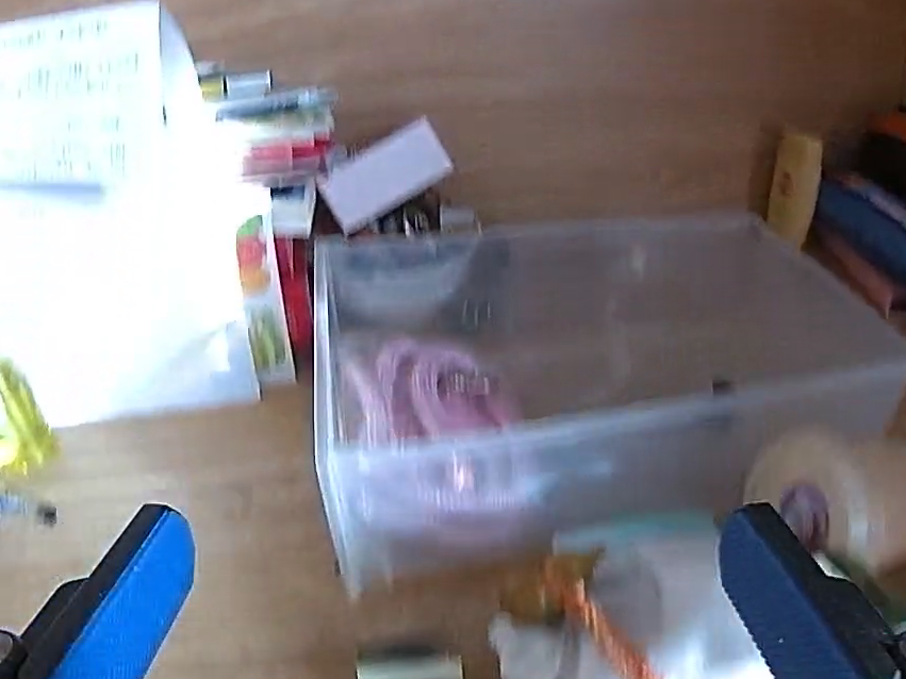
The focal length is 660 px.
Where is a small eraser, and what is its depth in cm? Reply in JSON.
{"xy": [401, 164], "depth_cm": 36.7}
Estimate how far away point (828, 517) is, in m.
0.198
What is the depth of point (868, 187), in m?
0.435
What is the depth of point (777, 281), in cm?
33.9
